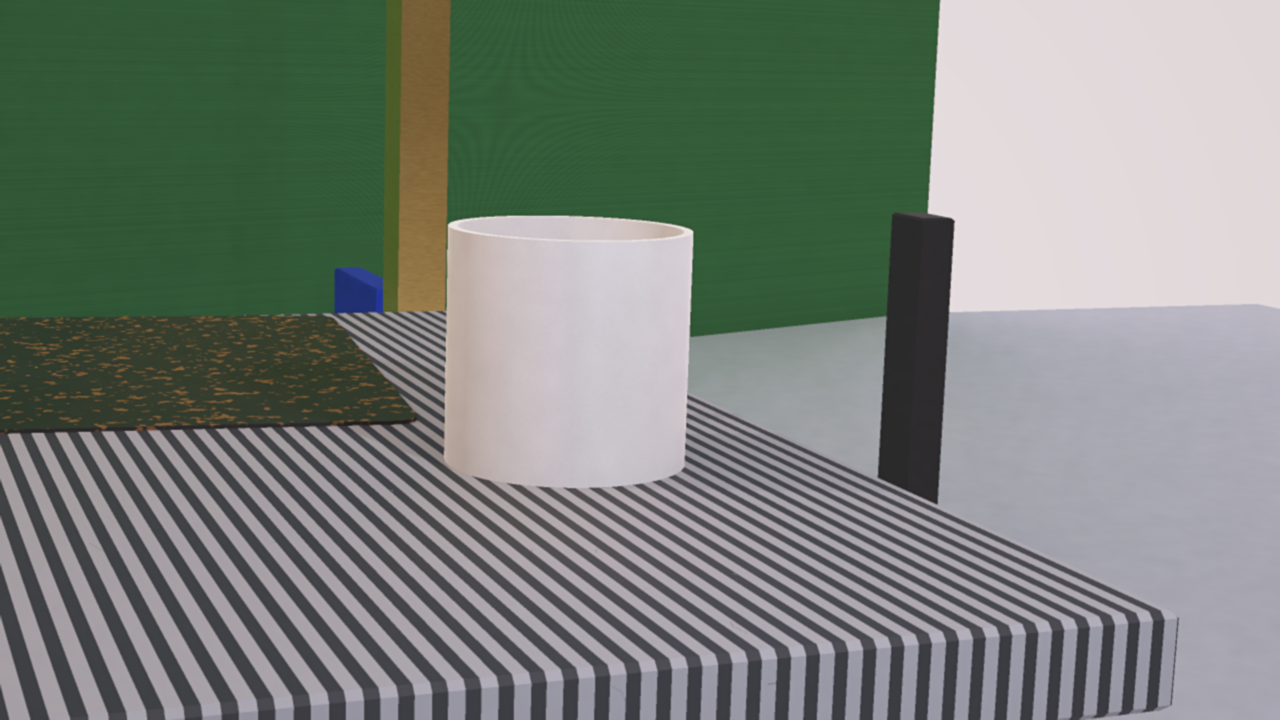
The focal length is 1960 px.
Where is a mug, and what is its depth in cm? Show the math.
Location: (567, 350)
Edges: (446, 348), (688, 355)
Size in the image = √((688 − 446)² + (355 − 348)²) = 242 px
Actual size ≈ 8.2 cm
Depth = focal length × actual size / size in the image = 1960 × 8.2 / 242 = 66.4 cm
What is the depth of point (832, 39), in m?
5.722
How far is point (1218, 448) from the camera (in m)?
4.232
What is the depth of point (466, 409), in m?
0.658
